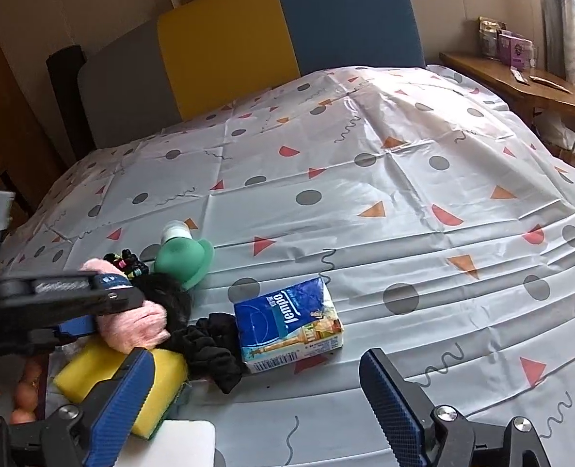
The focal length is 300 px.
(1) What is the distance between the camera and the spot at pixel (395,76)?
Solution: 520 millimetres
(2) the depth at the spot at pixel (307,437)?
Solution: 163 millimetres
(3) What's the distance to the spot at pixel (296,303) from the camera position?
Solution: 215 millimetres
